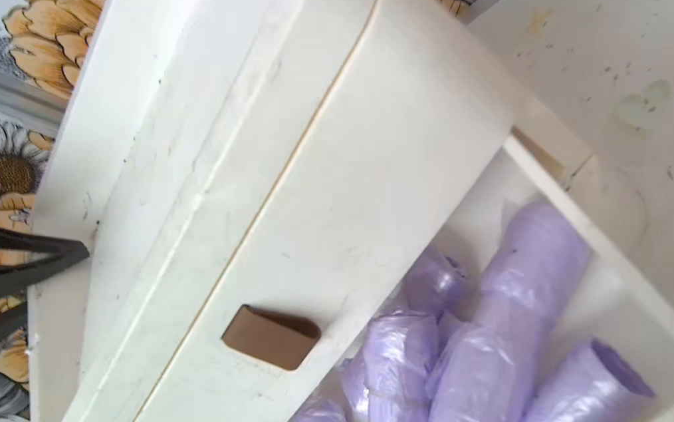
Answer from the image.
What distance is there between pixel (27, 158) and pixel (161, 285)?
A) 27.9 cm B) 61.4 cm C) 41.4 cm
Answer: B
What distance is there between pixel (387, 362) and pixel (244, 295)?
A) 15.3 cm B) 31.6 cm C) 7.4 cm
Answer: C
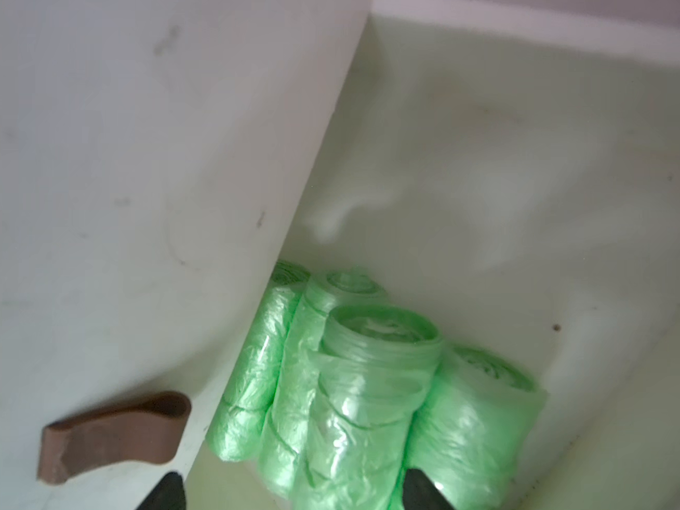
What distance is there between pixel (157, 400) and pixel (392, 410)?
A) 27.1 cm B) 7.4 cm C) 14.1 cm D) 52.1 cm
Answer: B
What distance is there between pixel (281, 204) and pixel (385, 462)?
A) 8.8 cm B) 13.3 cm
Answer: A
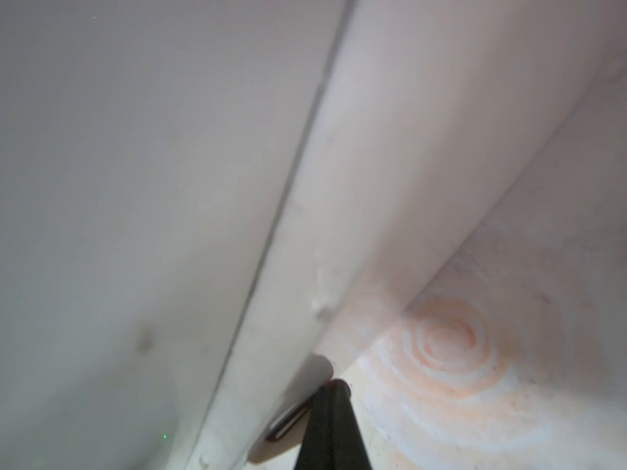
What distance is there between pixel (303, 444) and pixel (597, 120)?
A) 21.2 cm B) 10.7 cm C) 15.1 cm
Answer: B
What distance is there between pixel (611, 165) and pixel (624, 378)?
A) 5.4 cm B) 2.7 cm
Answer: A
